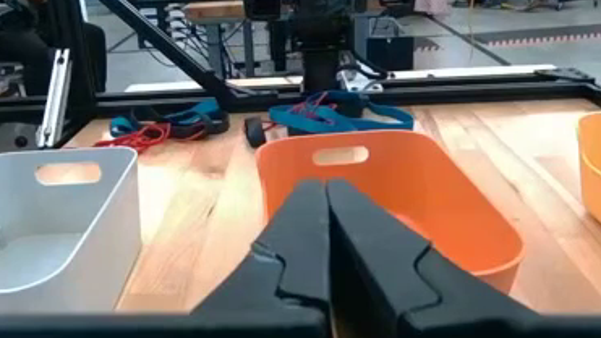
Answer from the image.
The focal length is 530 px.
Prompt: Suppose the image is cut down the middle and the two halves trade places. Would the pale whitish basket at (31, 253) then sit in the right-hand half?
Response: Yes.

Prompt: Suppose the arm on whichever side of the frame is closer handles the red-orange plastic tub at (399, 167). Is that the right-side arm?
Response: Yes.

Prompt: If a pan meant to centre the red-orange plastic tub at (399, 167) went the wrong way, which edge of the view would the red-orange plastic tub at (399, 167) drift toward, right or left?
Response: Right.

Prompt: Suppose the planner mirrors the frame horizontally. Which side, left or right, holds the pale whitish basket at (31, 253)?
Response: Right.

